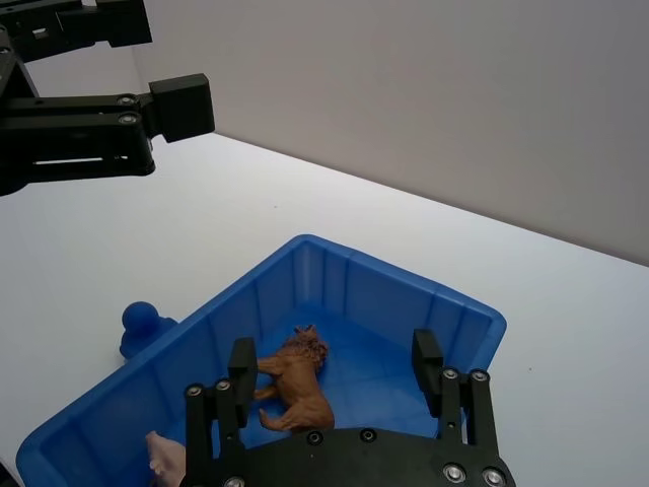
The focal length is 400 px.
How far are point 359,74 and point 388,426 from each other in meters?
0.429

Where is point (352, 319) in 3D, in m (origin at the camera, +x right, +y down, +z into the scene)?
(0.026, 0.067, 0.355)

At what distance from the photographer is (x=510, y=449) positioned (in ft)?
0.903

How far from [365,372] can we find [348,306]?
5.9 centimetres

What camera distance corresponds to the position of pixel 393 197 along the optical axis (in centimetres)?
54.1

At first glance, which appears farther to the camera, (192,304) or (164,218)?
(164,218)

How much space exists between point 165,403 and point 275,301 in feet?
0.370

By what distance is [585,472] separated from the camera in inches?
10.36

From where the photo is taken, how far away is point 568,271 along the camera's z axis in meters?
0.418

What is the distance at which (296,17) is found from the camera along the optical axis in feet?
1.758

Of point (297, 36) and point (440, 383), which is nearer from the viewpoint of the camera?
point (440, 383)

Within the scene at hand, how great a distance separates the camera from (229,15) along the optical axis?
0.585m

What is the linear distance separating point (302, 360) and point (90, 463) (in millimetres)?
140

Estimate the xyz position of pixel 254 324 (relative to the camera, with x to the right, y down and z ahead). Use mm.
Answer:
(-55, 64, 319)

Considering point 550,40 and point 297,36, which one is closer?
point 550,40

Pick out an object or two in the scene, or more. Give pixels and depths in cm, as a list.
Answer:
- blue doll [143,327]: 31.1 cm

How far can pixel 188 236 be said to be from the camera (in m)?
0.464

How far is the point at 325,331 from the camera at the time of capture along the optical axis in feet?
1.146
